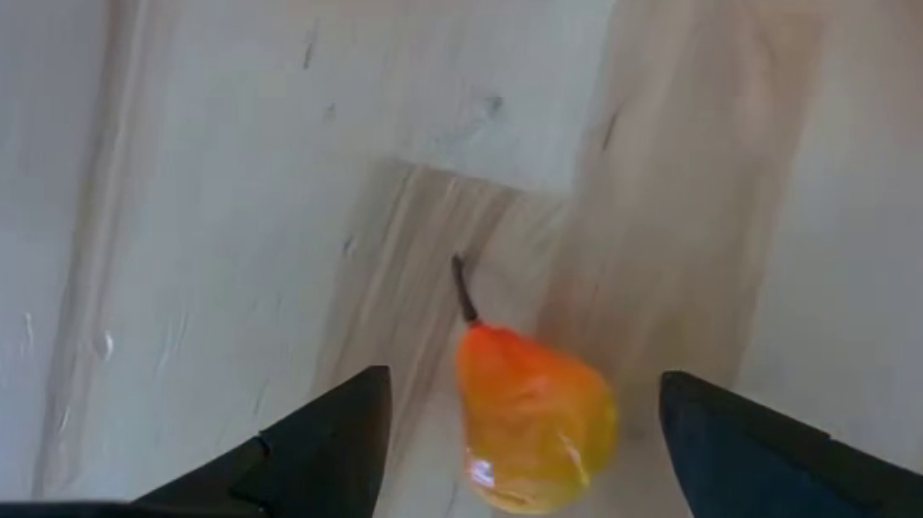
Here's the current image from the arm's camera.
From where the picture was taken, the tiny orange pear-shaped fruit is about 0.09 m away.
